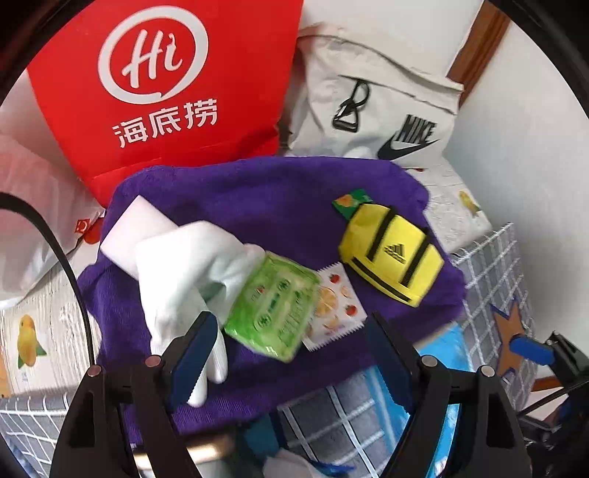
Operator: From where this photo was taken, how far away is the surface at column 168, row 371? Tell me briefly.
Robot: I'd estimate 6 centimeters.
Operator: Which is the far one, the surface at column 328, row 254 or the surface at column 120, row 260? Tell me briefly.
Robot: The surface at column 328, row 254, it's more distant.
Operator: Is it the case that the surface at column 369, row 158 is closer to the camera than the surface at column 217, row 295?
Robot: no
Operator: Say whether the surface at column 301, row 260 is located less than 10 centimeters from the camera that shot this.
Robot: no
